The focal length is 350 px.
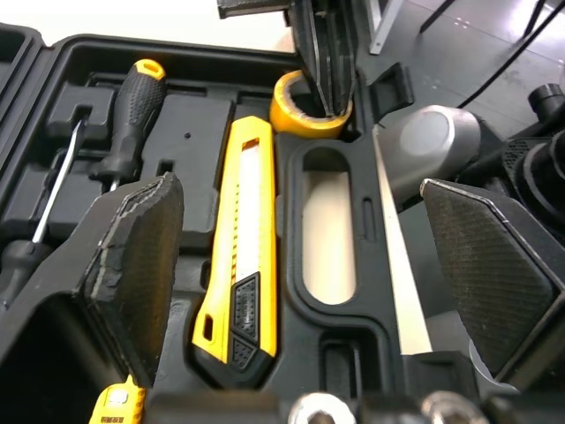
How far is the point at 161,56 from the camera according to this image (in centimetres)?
23.0

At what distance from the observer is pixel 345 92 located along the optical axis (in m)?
0.203

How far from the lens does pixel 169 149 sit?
0.205 metres

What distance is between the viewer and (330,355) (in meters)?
0.160

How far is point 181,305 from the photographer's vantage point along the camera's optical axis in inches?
6.45

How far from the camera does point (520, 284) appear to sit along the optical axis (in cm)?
6.2

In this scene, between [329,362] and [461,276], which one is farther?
[329,362]

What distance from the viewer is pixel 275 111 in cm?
21.2

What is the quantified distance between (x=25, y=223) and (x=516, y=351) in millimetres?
209

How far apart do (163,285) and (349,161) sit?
0.146m

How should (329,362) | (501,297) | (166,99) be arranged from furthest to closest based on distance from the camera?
1. (166,99)
2. (329,362)
3. (501,297)

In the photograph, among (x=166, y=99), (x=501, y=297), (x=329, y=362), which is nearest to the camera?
(x=501, y=297)

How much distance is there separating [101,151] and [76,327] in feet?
0.578

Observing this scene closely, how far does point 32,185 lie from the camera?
18.5cm

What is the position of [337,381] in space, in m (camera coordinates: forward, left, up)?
(0.154, -0.024, -0.075)

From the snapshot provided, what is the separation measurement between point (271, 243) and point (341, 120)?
0.283ft

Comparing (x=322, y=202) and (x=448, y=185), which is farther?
(x=322, y=202)

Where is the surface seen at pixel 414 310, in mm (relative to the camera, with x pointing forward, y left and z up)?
(182, -70, -52)

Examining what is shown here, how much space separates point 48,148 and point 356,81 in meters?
0.195

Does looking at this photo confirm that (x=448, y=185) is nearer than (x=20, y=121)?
Yes

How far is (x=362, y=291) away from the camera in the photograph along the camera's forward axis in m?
0.167

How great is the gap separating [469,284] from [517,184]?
265 mm

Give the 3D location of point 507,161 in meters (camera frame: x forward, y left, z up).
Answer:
(0.301, -0.197, 0.045)
